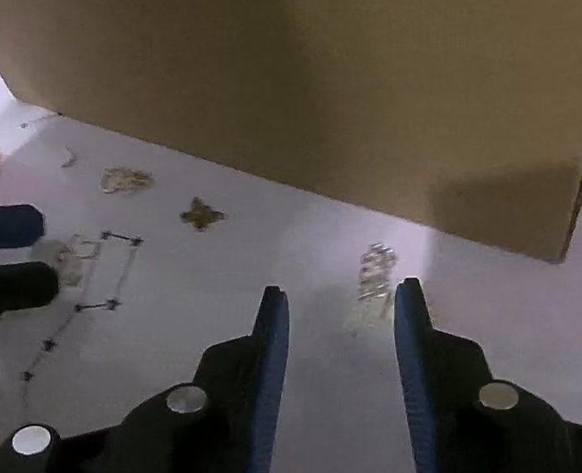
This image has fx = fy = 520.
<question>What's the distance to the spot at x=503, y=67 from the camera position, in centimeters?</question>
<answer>roughly 9.3 centimeters</answer>
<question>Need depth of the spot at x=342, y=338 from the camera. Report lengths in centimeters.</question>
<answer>roughly 14.2 centimeters</answer>
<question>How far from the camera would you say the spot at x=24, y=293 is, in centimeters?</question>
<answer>roughly 15.9 centimeters</answer>
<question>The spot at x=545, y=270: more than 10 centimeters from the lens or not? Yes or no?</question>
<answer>yes</answer>
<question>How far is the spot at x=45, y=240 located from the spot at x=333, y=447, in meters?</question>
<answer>roughly 0.140 meters</answer>
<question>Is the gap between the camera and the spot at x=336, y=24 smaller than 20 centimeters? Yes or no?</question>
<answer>yes</answer>
